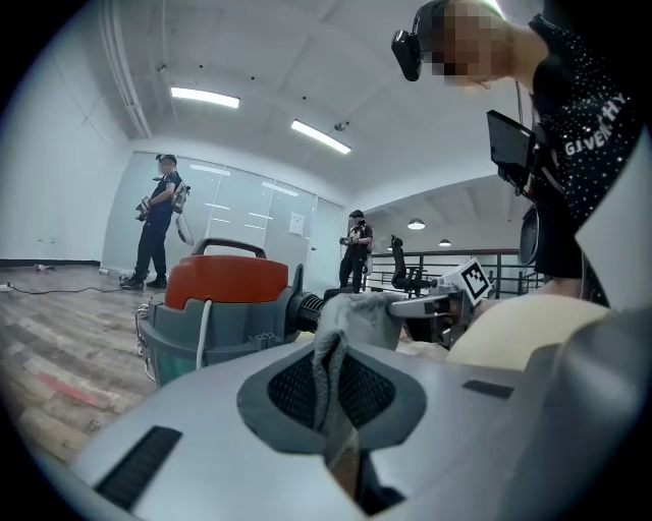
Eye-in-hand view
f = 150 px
Please report the distance between the lens and pixel column 225, row 174. Give it in metres. 2.6 m
What is the depth value of pixel column 358, row 182 (metres)? 4.2 m
Depth-wise, which is further back, the vacuum cleaner at column 220, row 304 or pixel column 323, row 228? Pixel column 323, row 228
Is pixel column 321, row 201 farther from the camera than pixel column 264, row 206? Yes
What is the depth value of pixel column 197, row 225 (metres)? 2.4 m
